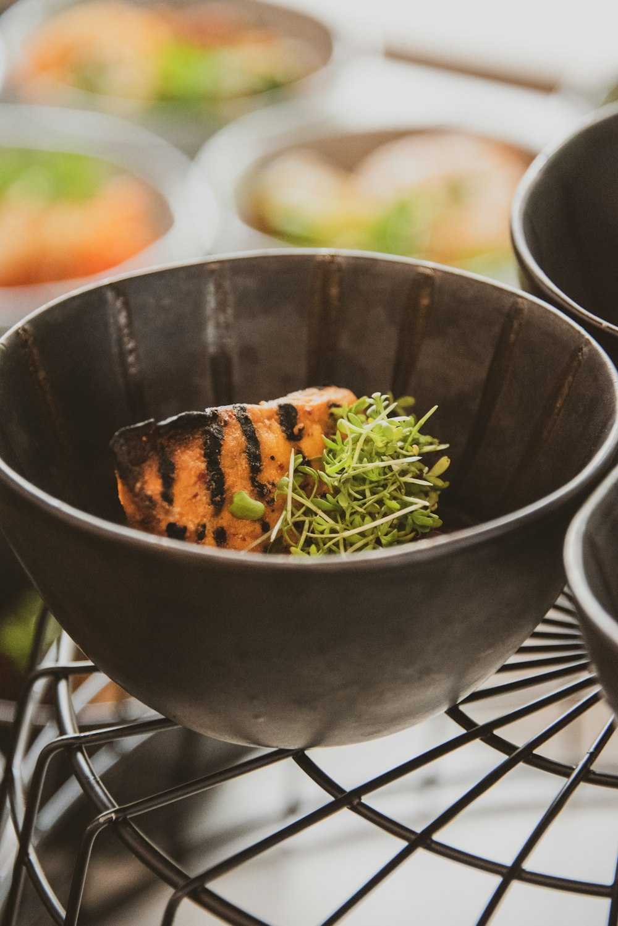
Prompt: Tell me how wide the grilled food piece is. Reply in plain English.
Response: It's about 1.3 inches across.

